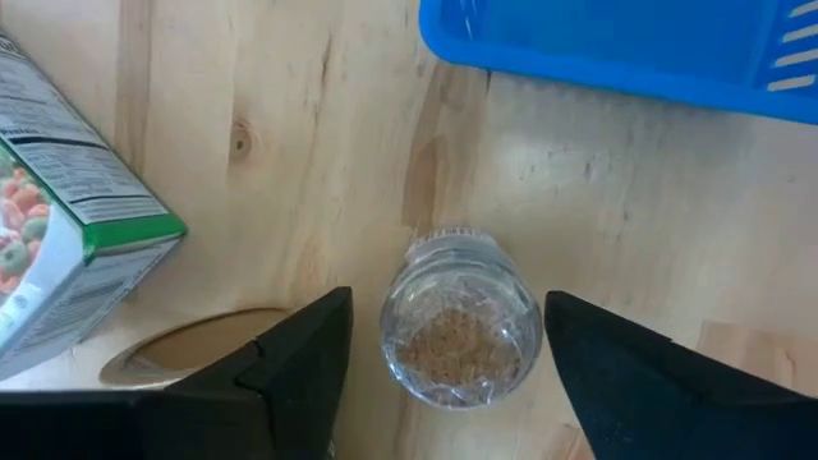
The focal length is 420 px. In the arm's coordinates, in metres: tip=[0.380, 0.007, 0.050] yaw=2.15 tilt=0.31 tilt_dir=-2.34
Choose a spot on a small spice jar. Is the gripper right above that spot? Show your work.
Small spice jar: at (460, 321)
Going straight down, the gripper lands at: (450, 305)
Error right in the image ≈ 0.002 m
Error up in the image ≈ 0.001 m
Image right, in the arm's axes = (cos(yaw), sin(yaw)) = (cos(2.15), sin(2.15)) = (-0.547, 0.837)
Image up, in the arm's axes = (-sin(yaw), cos(yaw)) = (-0.837, -0.547)
Move = error right · image right + error up · image up = 0.002 · (-0.547, 0.837) + 0.001 · (-0.837, -0.547) = (-0.002, 0.001) m
Goal = tip + move = (0.380, 0.007) + (-0.002, 0.001) = (0.378, 0.008) m
Distance to move = √((-0.002)² + 0.001²) = 0.002 m
Lined up (within 0.02 m)? 0.002 < 0.02, so yes
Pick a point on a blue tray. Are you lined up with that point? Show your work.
Blue tray: at (626, 53)
Going straight down, the gripper lands at: (450, 305)
Error right in the image ≈ 0.056 m
Error up in the image ≈ 0.075 m
Image right, in the arm's axes = (cos(yaw), sin(yaw)) = (cos(2.15), sin(2.15)) = (-0.547, 0.837)
Image up, in the arm's axes = (-sin(yaw), cos(yaw)) = (-0.837, -0.547)
Move = error right · image right + error up · image up = 0.056 · (-0.547, 0.837) + 0.075 · (-0.837, -0.547) = (-0.093, 0.006) m
Goal = tip + move = (0.380, 0.007) + (-0.093, 0.006) = (0.287, 0.013) m
Distance to move = √((-0.093)² + 0.006²) = 0.093 m
Lined up (within 0.02 m)? 0.093 ≥ 0.02, so no
